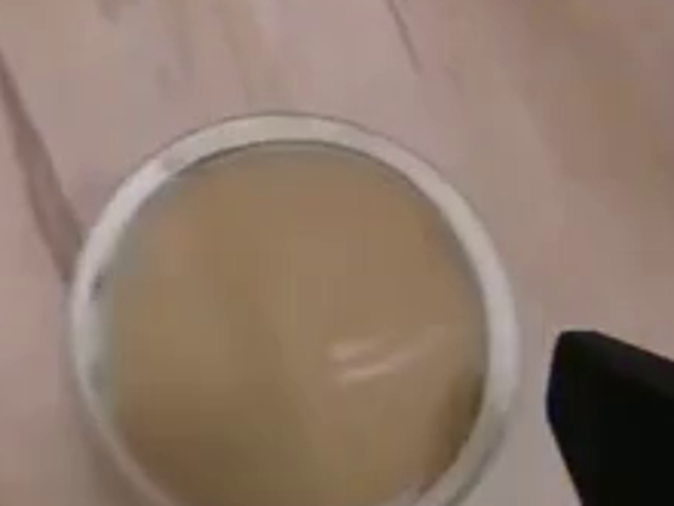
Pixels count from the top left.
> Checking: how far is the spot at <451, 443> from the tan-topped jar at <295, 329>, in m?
0.023 metres.
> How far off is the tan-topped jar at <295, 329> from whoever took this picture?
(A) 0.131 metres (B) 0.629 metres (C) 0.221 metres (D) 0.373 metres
A
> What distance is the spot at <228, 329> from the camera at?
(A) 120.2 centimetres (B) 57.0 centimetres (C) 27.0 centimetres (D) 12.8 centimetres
D
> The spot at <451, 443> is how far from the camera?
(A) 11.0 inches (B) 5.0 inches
B
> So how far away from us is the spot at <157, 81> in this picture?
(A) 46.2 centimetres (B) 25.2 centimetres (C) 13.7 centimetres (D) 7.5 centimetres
B
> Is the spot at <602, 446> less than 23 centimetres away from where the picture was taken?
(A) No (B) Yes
B
